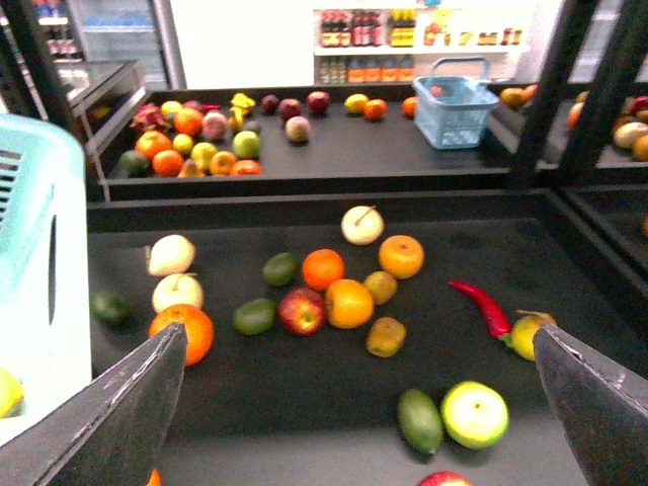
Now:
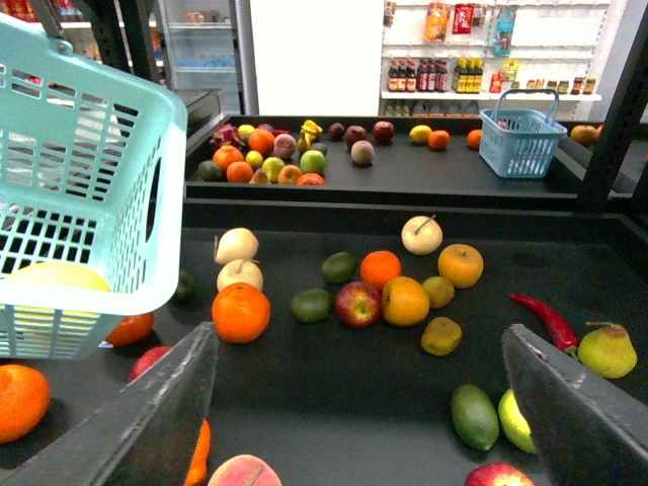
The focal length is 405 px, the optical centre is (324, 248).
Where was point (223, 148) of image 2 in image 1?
[146, 135]
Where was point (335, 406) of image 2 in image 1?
[286, 424]
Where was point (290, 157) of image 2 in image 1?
[221, 137]
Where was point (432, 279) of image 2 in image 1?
[375, 276]
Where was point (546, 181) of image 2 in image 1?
[479, 151]
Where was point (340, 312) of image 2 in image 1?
[284, 323]
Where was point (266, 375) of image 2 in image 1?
[214, 398]
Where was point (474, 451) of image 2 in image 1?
[420, 454]
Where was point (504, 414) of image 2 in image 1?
[446, 414]
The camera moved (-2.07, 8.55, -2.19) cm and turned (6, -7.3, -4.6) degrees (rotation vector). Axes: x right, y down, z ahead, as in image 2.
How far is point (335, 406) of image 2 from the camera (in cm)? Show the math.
In image 1: (286, 424)
Lens distortion: small
With the camera's turn undone = (286, 424) rotated by (-6, 7.3, 4.6) degrees = (321, 474)
Parallax in y = 474 - 406 = 68 px
Pixels from centre = 474 - 248 = 226 px
Depth = (focal length * move down - pixels from centre * move ahead) / parallax = (405 * 8.55 - 226 * (-2.19)) / 68 = (3462.75 - (-494.94)) / 68 = 3957.69 / 68 = 58.2 cm
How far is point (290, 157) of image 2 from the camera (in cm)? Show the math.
In image 1: (221, 137)
Lens distortion: small
With the camera's turn undone = (221, 137) rotated by (-6, 7.3, 4.6) degrees = (283, 178)
Parallax in y = 178 - 157 = 21 px
Pixels from centre = 178 - 248 = -70 px
Depth = (focal length * move down - pixels from centre * move ahead) / parallax = (405 * 8.55 - (-70) * (-2.19)) / 21 = (3462.75 - 153.3) / 21 = 3309.45 / 21 = 157.6 cm
